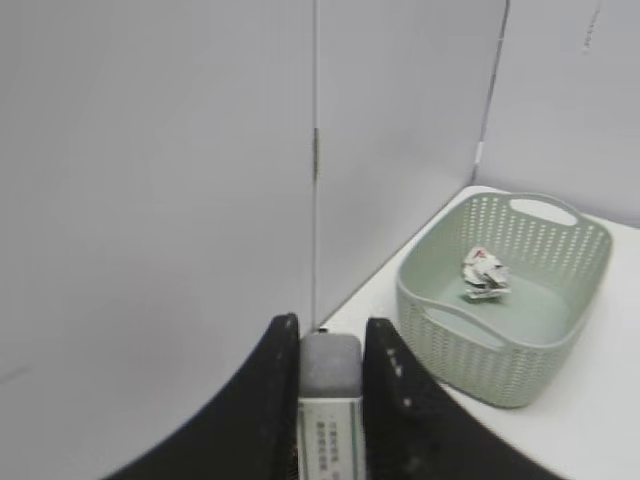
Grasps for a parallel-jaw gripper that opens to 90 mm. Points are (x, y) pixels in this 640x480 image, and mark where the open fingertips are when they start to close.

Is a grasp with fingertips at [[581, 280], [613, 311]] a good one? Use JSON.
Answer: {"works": false, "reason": "off_balance"}

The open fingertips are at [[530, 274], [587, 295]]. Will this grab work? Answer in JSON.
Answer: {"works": false, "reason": "too_narrow"}

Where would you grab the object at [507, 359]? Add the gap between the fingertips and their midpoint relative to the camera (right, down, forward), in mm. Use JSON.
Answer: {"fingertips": [[464, 291], [511, 311]], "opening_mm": 50, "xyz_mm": [176, 82, 519]}

